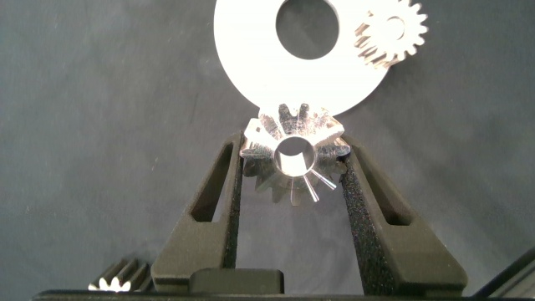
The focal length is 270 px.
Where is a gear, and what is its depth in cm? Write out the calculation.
Position in the image: (390, 29)
Edges: (355, 33), (421, 33)
Apparent size = 421 − 355 = 66 px
Real size ≈ 4.4 cm
Depth = focal length × real size / apparent size = 270 × 4.4 / 66 = 18.0 cm
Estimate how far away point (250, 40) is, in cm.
20.8
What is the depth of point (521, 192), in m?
0.23
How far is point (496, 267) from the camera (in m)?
0.24
